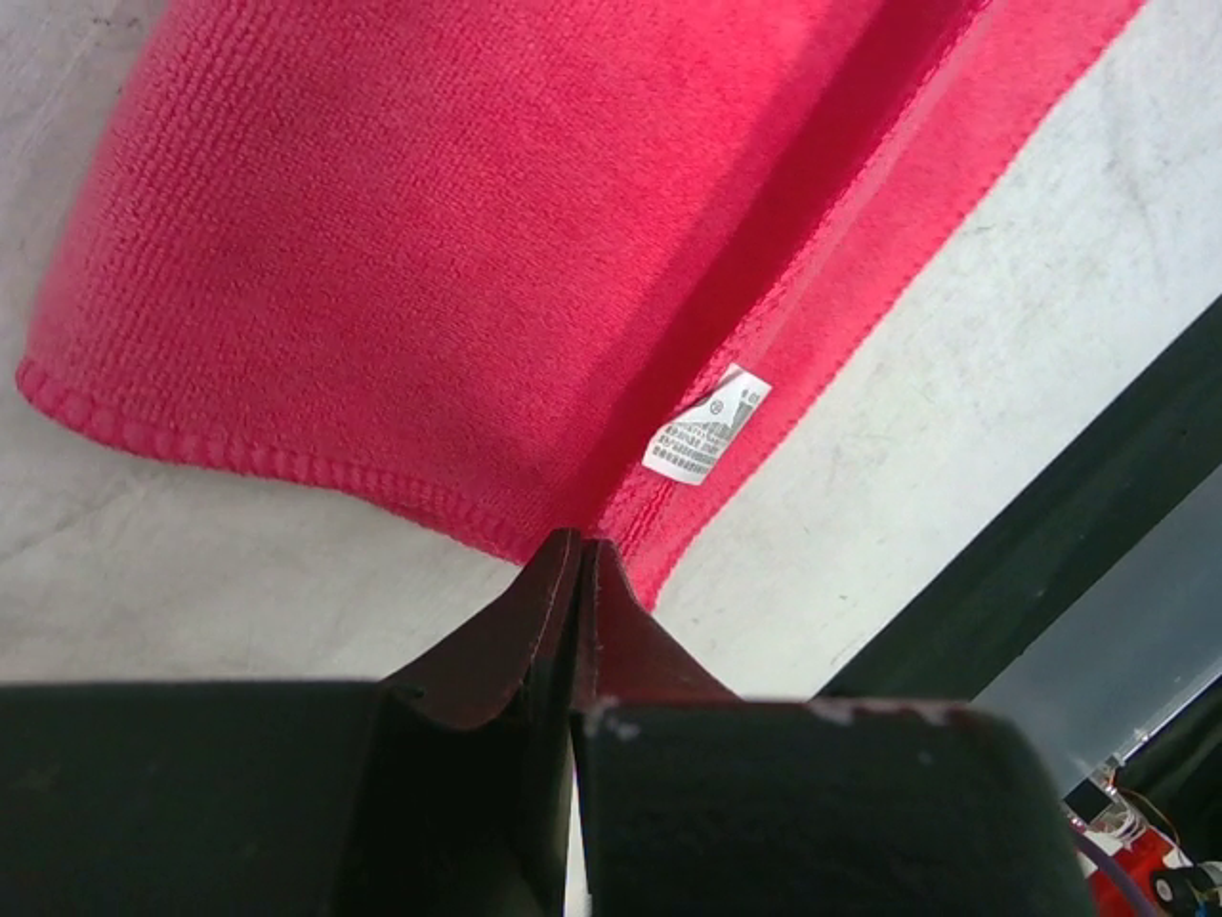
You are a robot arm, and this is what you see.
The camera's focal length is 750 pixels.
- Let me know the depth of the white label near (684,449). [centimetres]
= 15
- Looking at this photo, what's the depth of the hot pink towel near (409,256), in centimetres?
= 13
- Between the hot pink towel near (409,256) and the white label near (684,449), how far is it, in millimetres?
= 64
